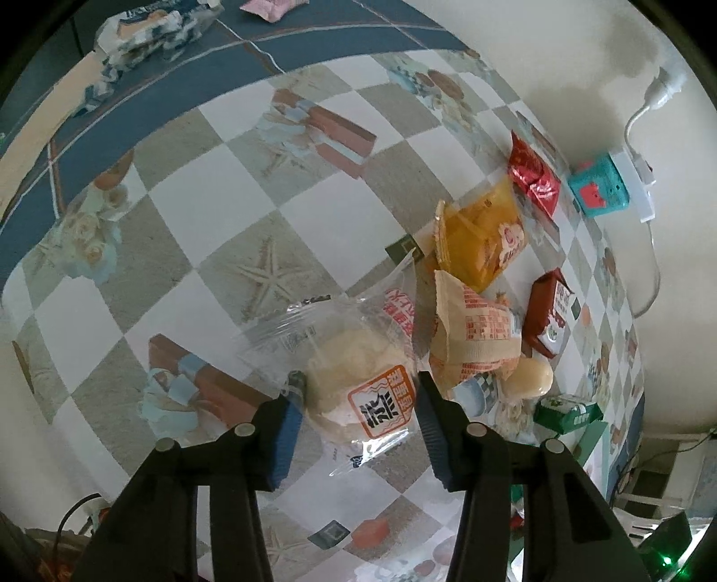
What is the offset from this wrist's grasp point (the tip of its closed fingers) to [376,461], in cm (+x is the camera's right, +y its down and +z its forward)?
(1.2, 6.4, 2.6)

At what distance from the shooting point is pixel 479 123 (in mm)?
233

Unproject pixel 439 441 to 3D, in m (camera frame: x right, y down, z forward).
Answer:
(0.026, 0.042, 0.077)

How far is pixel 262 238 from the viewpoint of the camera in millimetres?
149

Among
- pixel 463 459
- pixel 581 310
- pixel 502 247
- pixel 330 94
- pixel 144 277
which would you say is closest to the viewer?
pixel 463 459

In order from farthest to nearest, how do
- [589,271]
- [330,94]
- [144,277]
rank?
[589,271], [330,94], [144,277]

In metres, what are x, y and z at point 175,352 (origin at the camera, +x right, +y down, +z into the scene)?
(-0.100, 0.025, 0.126)

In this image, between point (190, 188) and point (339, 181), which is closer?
point (190, 188)

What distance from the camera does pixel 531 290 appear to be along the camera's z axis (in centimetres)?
22.2

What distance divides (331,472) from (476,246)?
0.16 metres

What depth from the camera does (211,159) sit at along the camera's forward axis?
14.1cm

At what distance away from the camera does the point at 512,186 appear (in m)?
0.23

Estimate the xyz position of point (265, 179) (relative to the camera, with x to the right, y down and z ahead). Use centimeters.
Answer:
(-5.7, -8.1, 15.3)

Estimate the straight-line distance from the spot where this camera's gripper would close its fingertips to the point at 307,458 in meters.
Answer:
0.06

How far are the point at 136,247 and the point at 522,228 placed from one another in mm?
257

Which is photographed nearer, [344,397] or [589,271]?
[344,397]

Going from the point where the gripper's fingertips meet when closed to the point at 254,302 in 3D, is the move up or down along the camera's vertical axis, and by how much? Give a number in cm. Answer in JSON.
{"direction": "up", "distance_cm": 3.8}

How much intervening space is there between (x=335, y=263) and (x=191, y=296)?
0.284 feet

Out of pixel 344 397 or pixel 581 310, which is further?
pixel 581 310

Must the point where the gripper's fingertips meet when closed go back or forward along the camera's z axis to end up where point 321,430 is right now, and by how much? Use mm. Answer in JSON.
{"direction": "back", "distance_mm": 22}

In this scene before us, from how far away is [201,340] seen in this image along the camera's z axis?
132 millimetres

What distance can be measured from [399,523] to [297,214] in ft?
0.74

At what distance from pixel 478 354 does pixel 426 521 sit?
0.15 meters

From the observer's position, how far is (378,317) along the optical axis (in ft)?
0.36

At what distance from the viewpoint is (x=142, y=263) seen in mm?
123

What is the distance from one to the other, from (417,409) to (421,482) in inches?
4.11

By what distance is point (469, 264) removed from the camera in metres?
0.16
